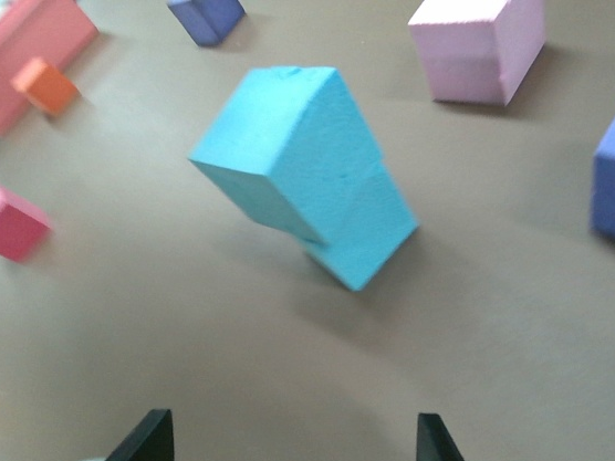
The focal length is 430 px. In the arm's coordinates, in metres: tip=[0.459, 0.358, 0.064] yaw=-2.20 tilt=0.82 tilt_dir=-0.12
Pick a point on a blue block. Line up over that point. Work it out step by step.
Blue block: at (291, 149)
Spot straight below the gripper: (373, 453)
Offset right in the image ≈ 0.015 m (as if seen from straight overhead; perspective puts the point's pixel left of the landing spot)
Offset up in the image ≈ 0.107 m
Image right, in the arm's axes = (cos(yaw), sin(yaw)) = (cos(-2.20), sin(-2.20)) = (-0.589, -0.808)
Image up, in the arm's axes = (-sin(yaw), cos(yaw)) = (0.808, -0.589)
Move = offset right × image right + offset up × image up = 0.015 × (-0.589, -0.808) + 0.107 × (0.808, -0.589) = (0.078, -0.075) m
Goal = tip + move = (0.459, 0.358) + (0.078, -0.075) = (0.537, 0.283) m
Distance to move = √(0.078² + (-0.075)²) = 0.108 m
Lined up already (within 0.02 m)? 0.108 ≥ 0.02, so no
